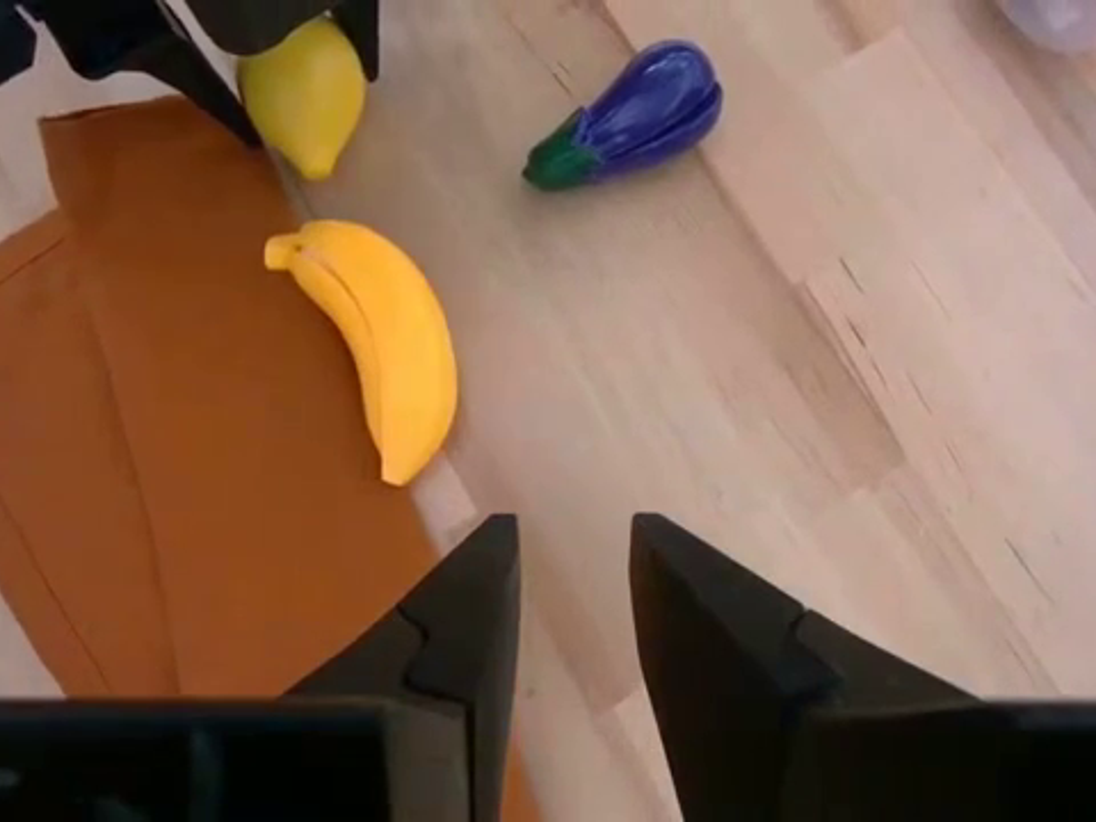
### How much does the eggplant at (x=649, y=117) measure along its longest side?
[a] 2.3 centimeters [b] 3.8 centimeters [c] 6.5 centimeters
[c] 6.5 centimeters

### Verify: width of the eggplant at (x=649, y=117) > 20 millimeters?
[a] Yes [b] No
[a] Yes

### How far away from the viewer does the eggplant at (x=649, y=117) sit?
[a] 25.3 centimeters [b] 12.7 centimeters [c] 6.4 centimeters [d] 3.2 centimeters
[a] 25.3 centimeters

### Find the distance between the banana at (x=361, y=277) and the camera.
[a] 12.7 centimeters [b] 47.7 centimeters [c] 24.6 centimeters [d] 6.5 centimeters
[c] 24.6 centimeters

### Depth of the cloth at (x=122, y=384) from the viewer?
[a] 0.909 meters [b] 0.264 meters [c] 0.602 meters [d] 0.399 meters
[b] 0.264 meters

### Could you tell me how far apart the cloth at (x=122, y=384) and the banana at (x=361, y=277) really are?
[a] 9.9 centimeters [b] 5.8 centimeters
[a] 9.9 centimeters

